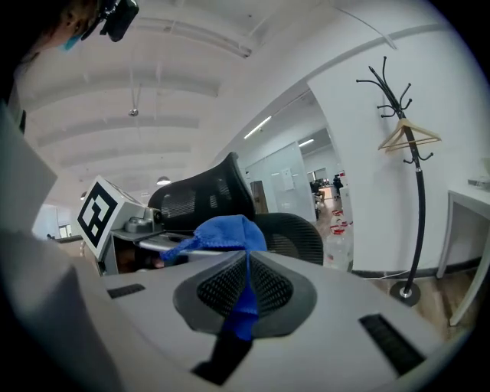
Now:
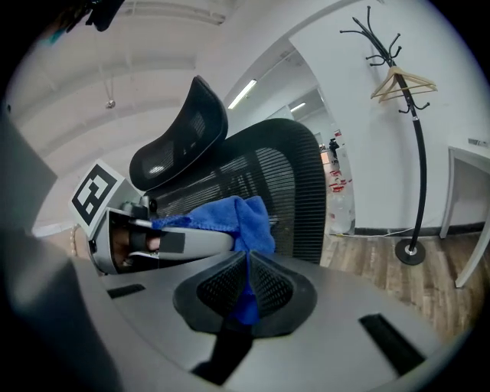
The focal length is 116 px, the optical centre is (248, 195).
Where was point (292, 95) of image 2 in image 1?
[302, 132]
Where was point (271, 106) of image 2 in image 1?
[282, 141]
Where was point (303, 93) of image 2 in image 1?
[313, 131]
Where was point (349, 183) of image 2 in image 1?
[350, 225]
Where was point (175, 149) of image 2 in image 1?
[197, 200]
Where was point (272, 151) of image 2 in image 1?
[285, 238]
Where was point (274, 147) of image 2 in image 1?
[288, 235]
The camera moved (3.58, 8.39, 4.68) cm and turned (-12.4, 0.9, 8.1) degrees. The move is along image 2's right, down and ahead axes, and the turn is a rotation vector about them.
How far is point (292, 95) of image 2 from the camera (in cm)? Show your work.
Same point in image 1: (302, 132)
Lens distortion: too large to triangulate
Depth by eye ≈ 231.9 cm
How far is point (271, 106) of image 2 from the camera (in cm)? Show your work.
Same point in image 1: (282, 141)
Lens distortion: too large to triangulate
Depth by eye ≈ 284.2 cm
